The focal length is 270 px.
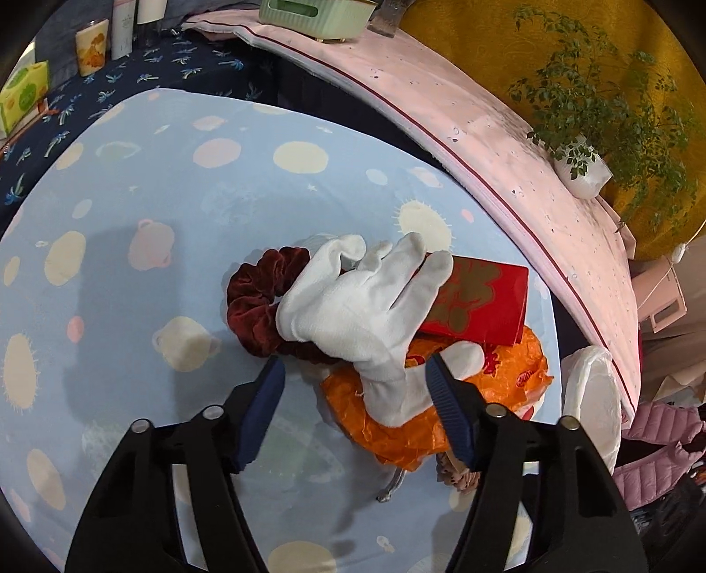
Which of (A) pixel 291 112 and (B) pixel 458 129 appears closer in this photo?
(A) pixel 291 112

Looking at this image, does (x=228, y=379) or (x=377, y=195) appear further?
(x=377, y=195)

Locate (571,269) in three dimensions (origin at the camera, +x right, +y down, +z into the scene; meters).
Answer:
(0.299, -0.022, 0.286)

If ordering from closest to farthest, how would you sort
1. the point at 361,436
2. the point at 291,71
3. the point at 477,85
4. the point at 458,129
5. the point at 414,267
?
the point at 361,436, the point at 414,267, the point at 458,129, the point at 291,71, the point at 477,85

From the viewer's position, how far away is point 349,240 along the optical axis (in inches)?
6.96

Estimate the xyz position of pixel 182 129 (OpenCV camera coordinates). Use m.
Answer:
(-0.184, -0.168, 0.211)

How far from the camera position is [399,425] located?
0.379 feet

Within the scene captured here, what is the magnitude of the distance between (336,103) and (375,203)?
0.825 feet

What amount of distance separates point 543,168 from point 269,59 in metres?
0.636

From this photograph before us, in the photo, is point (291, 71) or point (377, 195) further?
point (291, 71)

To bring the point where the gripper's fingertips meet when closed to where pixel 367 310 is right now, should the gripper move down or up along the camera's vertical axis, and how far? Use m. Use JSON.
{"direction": "up", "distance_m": 0.021}

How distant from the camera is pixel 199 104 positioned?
238mm

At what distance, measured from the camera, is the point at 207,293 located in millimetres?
157

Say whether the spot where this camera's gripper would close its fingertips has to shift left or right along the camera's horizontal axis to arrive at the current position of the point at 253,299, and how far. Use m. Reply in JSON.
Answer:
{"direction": "left", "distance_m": 0.057}

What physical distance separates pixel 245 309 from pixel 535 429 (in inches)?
5.82

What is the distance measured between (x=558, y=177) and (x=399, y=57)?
488 mm

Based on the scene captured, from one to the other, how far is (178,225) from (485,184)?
331mm

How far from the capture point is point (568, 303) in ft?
0.971

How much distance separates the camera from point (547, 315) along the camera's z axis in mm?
278

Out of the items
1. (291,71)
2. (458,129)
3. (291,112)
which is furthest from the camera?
(291,71)

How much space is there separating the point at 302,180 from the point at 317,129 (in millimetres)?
91

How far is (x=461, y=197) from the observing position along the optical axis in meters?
0.303

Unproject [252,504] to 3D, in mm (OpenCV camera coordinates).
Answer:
(-60, 128, 112)

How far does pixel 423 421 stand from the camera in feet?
0.395

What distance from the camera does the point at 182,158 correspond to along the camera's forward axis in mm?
195

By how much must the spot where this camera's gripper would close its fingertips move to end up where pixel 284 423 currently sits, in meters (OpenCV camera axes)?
(-0.040, 0.046, 0.011)

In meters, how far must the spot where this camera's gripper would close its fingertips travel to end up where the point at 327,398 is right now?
0.038
